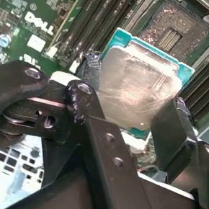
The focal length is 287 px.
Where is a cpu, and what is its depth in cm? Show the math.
Pixel: (137, 78)
Endpoints: (99, 63), (165, 103)
Span in the image = sqrt((165 - 99)**2 + (103 - 63)**2) = 77 px
Physical span ~ 4.0 cm
Distance from the camera = focal length * physical span / span in the image = 287 * 4.0 / 77 = 14.9 cm
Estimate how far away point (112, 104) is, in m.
0.151
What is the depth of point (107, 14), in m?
0.233
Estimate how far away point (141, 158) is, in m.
0.330
